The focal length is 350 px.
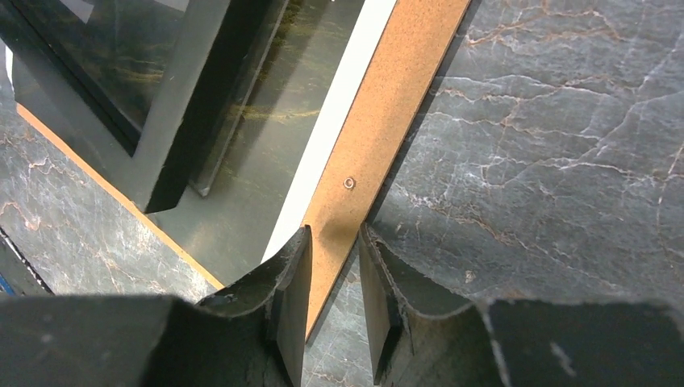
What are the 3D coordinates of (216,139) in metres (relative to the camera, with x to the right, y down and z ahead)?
(-0.063, -0.028, 0.178)

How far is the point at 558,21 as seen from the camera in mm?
107

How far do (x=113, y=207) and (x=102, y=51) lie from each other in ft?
0.350

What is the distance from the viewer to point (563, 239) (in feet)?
0.384

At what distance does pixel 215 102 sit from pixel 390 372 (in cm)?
13.7

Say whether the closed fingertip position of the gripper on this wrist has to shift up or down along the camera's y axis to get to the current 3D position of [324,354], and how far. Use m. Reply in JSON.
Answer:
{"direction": "down", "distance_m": 0.065}

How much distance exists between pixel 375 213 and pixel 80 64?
8.81 inches

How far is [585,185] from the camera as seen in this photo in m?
0.111

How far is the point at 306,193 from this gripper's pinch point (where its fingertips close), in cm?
2.5

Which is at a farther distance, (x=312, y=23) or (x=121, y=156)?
(x=121, y=156)

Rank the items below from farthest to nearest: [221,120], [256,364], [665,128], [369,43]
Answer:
[221,120]
[369,43]
[665,128]
[256,364]

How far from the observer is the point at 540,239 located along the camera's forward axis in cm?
12.1

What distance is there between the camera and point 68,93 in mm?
215

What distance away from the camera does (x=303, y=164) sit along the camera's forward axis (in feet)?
0.520

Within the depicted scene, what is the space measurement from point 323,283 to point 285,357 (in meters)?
0.093

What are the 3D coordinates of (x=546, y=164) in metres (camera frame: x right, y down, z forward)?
(0.069, -0.010, 0.116)

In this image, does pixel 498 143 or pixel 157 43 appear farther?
pixel 157 43

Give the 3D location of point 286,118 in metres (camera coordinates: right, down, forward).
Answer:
(-0.024, -0.034, 0.158)

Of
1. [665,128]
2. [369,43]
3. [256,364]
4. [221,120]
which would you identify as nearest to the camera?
[256,364]

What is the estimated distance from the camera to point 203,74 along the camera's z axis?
0.144 metres

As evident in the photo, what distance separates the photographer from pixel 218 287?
0.205 m

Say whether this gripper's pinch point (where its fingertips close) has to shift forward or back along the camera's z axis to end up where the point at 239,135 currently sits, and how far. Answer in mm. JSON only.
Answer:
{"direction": "forward", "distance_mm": 22}

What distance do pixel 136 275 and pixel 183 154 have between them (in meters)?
0.136

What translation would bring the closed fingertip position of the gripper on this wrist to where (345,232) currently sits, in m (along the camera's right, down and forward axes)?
(0.004, 0.000, 0.007)

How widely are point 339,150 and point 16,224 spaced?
0.381 metres

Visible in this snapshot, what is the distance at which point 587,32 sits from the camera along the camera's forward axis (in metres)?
0.104

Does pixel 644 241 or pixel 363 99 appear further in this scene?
pixel 363 99
